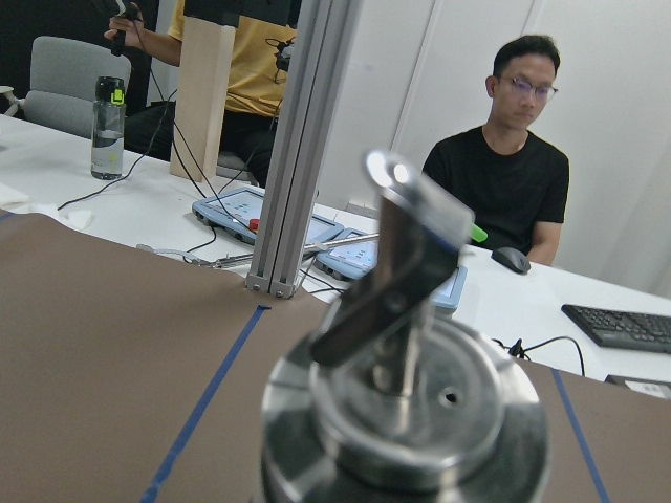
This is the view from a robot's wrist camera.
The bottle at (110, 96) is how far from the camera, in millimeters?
1092 mm or so.
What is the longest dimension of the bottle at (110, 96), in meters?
close to 0.240 m
